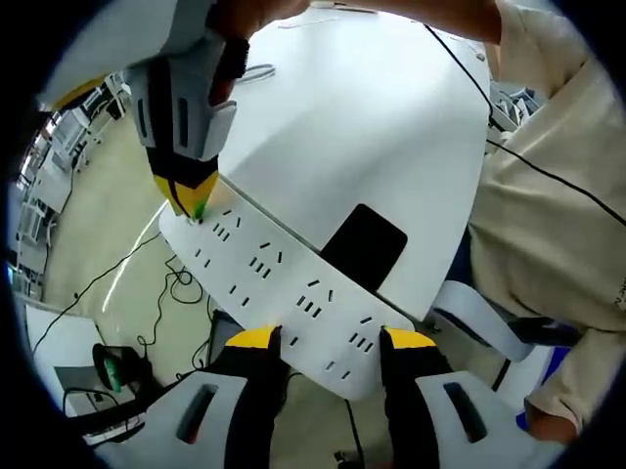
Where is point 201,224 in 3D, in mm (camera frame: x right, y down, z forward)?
(-99, -8, 140)

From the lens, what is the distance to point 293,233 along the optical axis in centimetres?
15.5

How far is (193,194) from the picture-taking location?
0.107 meters

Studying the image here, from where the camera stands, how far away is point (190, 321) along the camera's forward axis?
0.763 meters

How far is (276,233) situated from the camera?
5.50 inches

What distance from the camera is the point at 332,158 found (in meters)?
0.180

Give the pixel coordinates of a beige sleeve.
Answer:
[558,195]

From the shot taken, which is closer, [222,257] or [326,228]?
[222,257]

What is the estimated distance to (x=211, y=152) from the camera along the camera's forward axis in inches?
3.54

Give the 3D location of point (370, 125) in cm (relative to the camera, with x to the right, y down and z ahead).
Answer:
(4.7, -11.9, 20.0)

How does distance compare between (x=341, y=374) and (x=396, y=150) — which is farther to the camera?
(x=396, y=150)

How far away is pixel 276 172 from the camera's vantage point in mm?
172

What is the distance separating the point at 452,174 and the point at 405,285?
0.444 ft

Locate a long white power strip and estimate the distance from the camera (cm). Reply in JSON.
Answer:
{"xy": [279, 283], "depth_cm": 13.0}

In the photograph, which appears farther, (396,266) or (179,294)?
(179,294)

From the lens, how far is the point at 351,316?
12.5 cm

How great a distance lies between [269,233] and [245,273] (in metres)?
0.033

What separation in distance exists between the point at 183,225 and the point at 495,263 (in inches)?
16.52

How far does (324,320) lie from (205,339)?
94.8cm

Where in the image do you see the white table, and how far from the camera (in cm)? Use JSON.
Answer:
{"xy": [352, 117], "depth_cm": 20.2}
